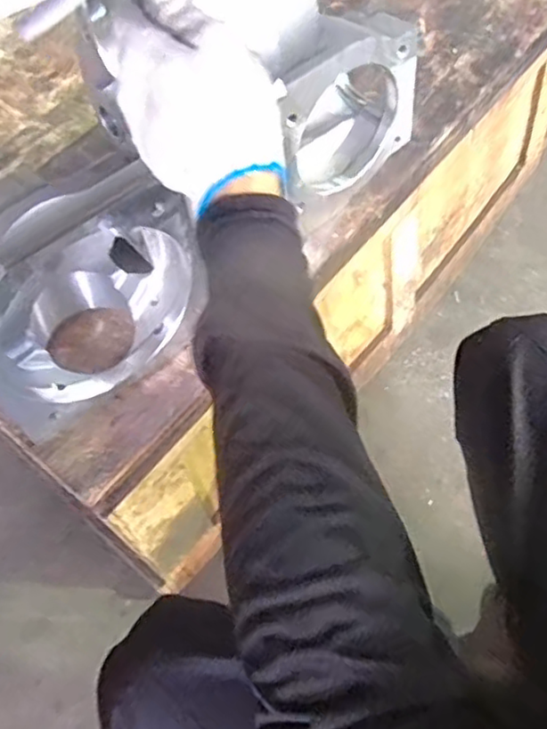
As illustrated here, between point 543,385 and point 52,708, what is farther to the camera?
point 52,708

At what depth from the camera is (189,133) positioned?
0.310 metres

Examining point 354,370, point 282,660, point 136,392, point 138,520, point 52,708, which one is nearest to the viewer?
point 282,660

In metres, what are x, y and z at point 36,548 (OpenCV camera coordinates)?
(-0.364, 0.278, 1.038)

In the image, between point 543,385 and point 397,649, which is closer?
point 397,649

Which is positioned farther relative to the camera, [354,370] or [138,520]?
[354,370]

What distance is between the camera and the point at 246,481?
0.914 ft

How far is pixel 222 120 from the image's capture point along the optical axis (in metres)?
0.308

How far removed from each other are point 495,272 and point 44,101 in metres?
0.845

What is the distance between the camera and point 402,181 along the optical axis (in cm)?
67.4

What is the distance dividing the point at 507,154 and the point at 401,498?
65.7 centimetres

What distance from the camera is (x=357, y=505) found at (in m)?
0.281

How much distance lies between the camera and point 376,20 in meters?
0.550

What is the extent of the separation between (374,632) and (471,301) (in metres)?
1.019

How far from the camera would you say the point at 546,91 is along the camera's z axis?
1178 mm

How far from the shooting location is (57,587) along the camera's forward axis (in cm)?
100.6

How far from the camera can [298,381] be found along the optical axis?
0.937 feet

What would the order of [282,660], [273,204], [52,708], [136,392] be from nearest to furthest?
[282,660], [273,204], [136,392], [52,708]

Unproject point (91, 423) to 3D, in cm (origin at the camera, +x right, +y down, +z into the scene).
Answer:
(-15.4, 4.8, 56.4)

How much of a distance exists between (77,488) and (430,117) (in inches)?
20.95

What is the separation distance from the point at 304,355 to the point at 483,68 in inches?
24.03

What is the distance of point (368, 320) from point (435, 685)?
2.660 feet

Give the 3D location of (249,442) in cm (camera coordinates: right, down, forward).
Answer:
(-1.0, 3.2, 27.9)
